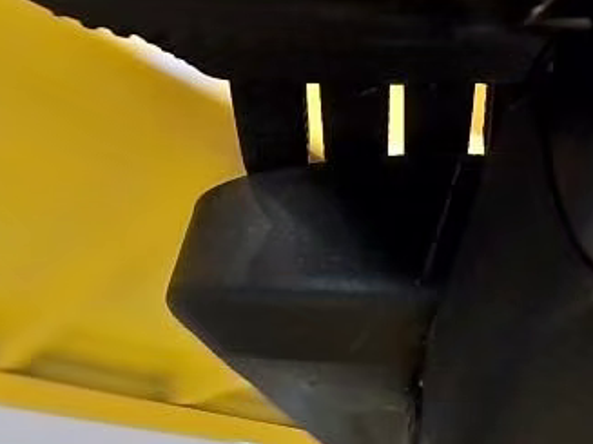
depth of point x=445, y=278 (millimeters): 83
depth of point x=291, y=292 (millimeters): 95
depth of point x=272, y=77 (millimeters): 74
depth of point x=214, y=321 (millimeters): 103
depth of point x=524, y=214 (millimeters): 61
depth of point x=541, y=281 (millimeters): 63
